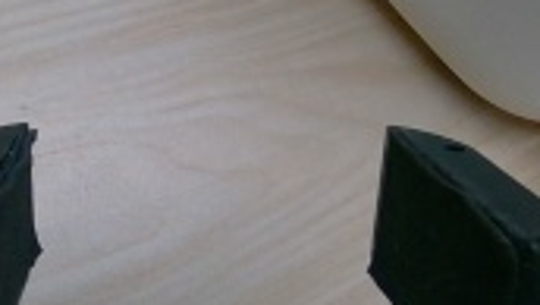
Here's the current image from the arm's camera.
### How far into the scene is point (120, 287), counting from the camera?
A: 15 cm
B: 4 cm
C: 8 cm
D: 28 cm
A: 15 cm

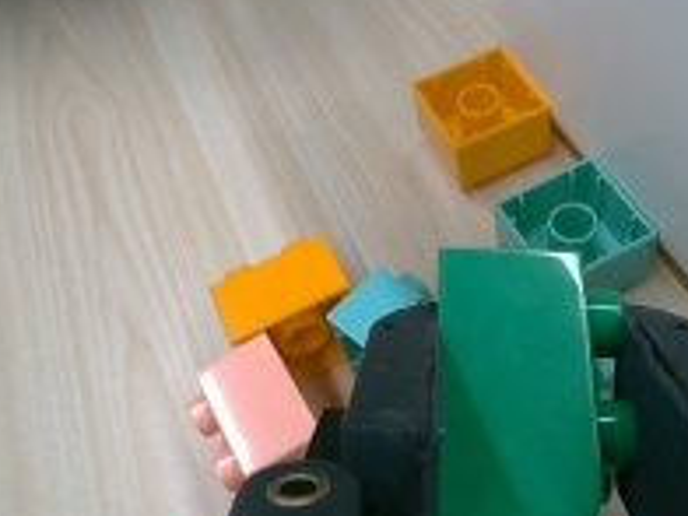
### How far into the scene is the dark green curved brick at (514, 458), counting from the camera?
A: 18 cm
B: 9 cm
B: 9 cm

